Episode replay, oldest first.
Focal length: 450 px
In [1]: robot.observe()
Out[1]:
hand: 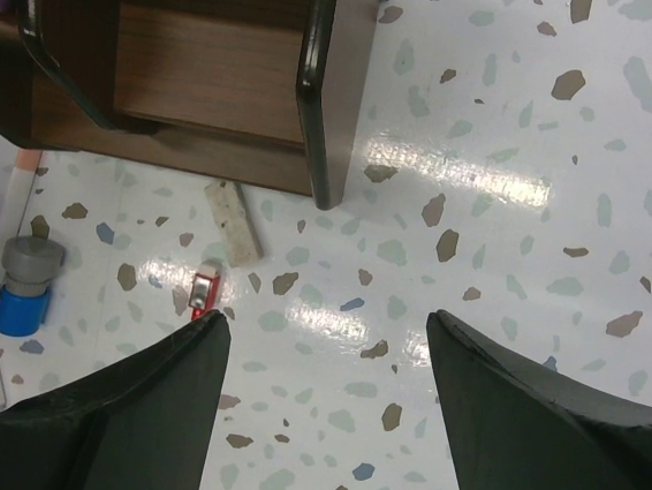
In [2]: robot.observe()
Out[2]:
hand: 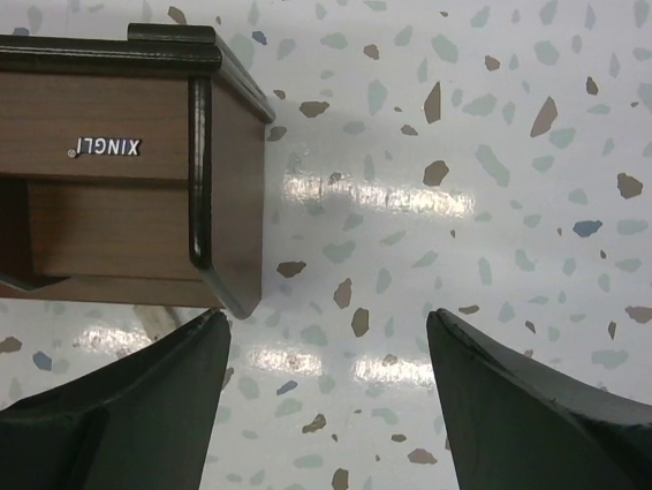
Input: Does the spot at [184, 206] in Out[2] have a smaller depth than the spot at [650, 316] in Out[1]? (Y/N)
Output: Y
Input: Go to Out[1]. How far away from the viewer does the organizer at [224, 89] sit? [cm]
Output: around 19.9 cm
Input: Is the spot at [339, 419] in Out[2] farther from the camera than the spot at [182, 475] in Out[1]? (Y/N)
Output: Y
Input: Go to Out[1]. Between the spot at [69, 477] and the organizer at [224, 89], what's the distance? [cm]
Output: around 17.1 cm
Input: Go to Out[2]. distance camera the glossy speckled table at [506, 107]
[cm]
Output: around 30.1 cm
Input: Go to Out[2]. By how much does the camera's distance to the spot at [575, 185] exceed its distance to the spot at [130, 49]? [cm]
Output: around 14.1 cm
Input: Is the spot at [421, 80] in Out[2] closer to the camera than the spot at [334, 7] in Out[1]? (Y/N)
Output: N
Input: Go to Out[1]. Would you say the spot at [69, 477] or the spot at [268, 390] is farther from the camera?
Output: the spot at [268, 390]
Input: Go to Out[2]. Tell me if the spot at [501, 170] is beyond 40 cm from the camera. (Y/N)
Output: N
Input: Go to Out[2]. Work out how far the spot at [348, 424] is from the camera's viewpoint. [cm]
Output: around 31.9 cm
